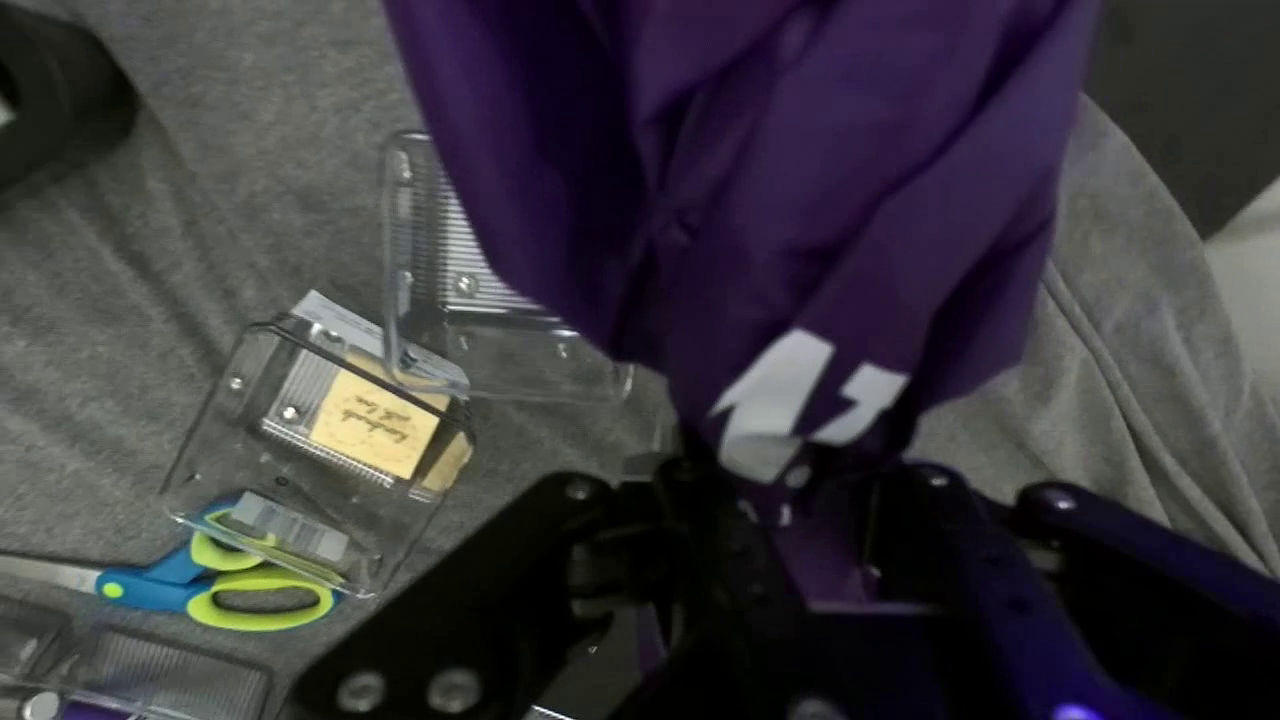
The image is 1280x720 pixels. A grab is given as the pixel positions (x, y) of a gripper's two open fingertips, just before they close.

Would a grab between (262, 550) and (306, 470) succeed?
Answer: Yes

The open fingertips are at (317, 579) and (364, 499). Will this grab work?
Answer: Yes

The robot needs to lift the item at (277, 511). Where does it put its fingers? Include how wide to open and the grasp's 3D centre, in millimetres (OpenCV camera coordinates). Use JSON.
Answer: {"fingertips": [[209, 479], [367, 550]], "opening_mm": 81, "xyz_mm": [-172, 75, 360]}

